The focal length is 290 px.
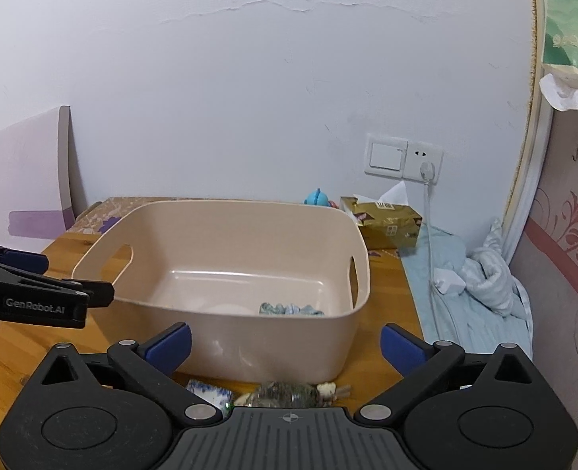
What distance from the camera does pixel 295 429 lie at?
50mm

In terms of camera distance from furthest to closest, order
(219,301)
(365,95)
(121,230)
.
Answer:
(365,95), (219,301), (121,230)

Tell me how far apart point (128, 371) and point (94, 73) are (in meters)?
0.813

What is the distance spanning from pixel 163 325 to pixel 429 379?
0.706 ft

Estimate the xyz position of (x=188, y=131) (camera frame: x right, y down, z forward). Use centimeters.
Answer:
(-23.0, -24.1, 62.8)

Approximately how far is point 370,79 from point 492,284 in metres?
0.460

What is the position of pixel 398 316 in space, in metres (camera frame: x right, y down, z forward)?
(0.148, 0.108, 0.372)

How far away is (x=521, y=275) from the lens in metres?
0.558

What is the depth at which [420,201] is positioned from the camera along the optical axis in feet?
2.102

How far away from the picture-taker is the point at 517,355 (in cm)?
6.8

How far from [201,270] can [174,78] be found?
446mm

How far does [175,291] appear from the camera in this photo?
406mm

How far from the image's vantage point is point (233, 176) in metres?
0.672

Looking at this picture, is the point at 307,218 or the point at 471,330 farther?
the point at 471,330

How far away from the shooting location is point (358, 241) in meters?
0.320

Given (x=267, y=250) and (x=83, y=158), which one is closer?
(x=267, y=250)

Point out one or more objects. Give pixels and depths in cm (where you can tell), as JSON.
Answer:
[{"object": "small blue-white packet", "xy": [209, 395]}, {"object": "gold tissue box", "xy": [388, 224], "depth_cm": 49.1}, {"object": "blue toy", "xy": [319, 198]}]

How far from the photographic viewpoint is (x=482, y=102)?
50.6 centimetres
